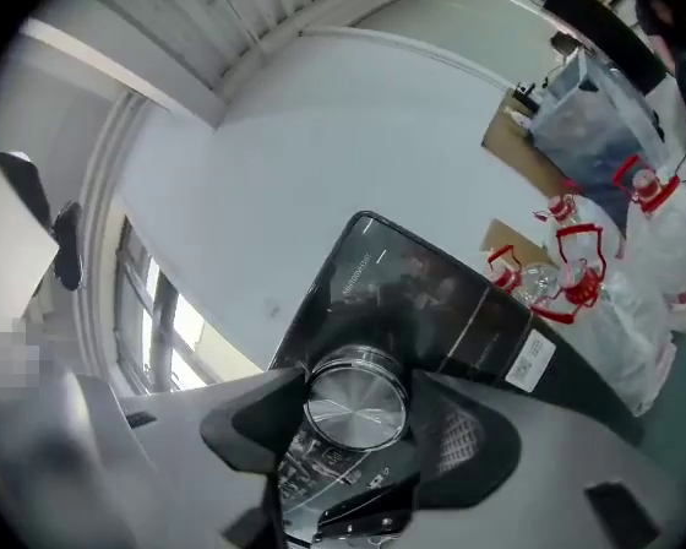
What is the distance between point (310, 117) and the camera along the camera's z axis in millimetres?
932

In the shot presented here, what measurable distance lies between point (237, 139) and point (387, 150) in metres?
1.11

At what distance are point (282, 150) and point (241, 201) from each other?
15.80 inches

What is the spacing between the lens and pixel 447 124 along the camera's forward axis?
706 mm

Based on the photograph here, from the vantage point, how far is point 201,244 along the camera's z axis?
1177 millimetres

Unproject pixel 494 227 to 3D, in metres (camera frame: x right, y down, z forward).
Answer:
(0.675, -0.222, 0.665)

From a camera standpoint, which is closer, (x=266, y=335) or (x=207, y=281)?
(x=266, y=335)

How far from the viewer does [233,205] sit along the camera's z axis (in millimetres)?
1095

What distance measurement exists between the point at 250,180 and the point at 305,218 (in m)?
0.51

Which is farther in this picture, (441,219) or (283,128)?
(283,128)

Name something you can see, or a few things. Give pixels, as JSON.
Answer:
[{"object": "dial", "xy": [357, 401]}]

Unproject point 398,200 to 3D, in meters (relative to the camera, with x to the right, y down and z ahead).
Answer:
(0.254, -0.348, 0.805)

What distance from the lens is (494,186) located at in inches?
25.95

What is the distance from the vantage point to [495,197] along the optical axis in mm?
660

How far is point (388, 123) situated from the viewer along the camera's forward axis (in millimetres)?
798

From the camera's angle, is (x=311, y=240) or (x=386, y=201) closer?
(x=386, y=201)

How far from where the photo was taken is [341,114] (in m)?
0.88

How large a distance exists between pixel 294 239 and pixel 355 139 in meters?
0.62
